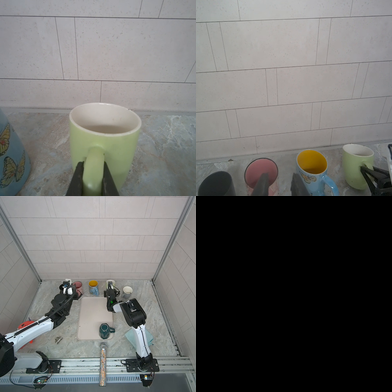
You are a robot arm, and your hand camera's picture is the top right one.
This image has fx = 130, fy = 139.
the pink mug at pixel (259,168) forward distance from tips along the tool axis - 19.6 centimeters
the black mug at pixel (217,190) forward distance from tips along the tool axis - 17.1 centimeters
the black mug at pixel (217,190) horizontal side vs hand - Left
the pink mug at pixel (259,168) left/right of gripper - Left
